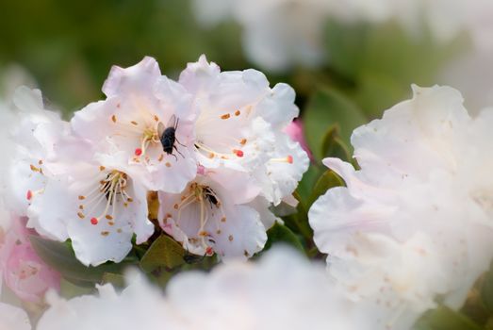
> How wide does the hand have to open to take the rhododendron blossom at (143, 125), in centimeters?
Around 3.3 centimeters.
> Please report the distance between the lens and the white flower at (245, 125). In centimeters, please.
Around 37.3 centimeters.
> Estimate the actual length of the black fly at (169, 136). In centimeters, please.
Around 1.0 centimeters.
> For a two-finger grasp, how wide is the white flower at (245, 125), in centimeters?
Around 4.0 centimeters.
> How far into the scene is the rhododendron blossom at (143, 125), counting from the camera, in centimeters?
Around 37.0 centimeters.
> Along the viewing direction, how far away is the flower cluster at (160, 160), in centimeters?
Around 36.2 centimeters.
